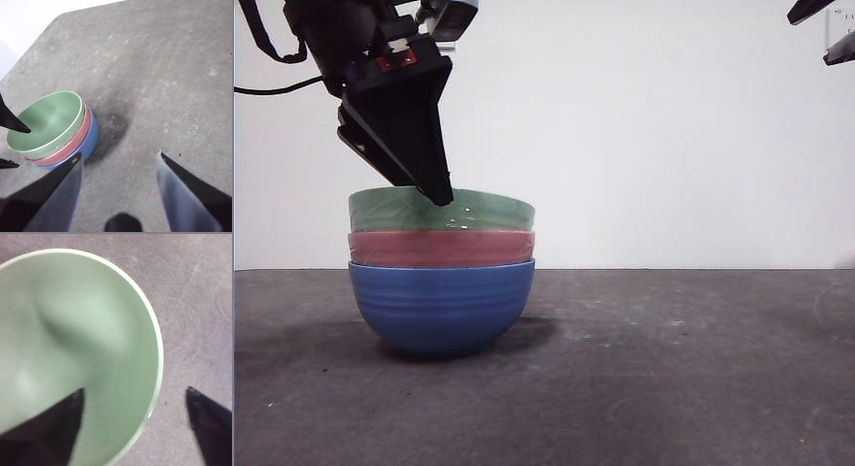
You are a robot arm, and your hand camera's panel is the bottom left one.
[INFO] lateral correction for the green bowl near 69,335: left
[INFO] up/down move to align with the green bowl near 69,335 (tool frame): up by 7 mm
